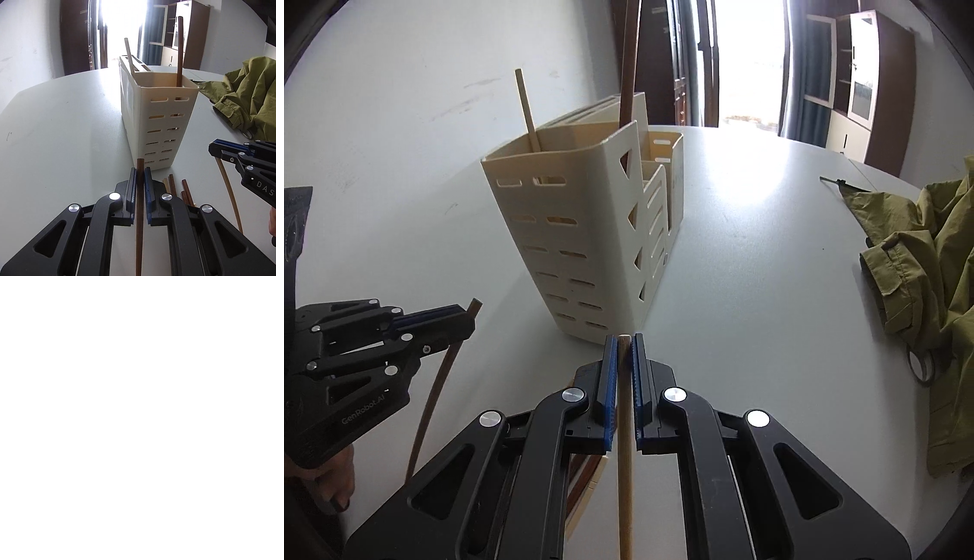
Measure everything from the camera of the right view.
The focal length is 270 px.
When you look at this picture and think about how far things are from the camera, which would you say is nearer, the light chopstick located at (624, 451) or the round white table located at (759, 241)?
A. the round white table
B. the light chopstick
B
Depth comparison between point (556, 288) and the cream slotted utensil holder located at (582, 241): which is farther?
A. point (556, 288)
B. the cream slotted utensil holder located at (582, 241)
A
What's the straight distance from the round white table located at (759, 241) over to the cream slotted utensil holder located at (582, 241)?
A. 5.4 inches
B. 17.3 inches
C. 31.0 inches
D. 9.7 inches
D
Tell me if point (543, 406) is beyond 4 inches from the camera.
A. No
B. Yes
A
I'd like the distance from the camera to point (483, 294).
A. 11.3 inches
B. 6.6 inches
A
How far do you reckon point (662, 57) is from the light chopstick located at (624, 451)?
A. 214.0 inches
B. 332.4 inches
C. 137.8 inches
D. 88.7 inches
D
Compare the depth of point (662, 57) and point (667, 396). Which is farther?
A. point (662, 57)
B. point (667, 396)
A
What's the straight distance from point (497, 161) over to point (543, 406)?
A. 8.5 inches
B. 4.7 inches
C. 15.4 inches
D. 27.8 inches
B
